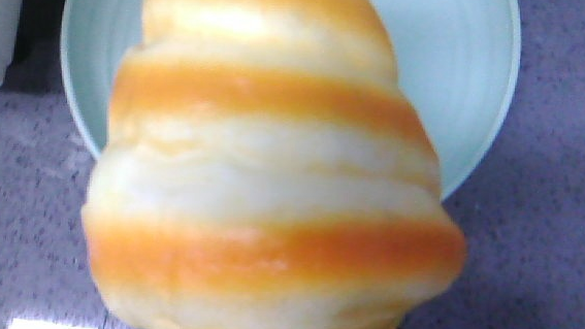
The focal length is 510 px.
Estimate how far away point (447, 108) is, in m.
0.233
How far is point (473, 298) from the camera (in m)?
0.234
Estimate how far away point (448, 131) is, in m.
0.229
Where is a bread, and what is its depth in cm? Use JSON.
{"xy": [269, 228], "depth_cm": 8.5}
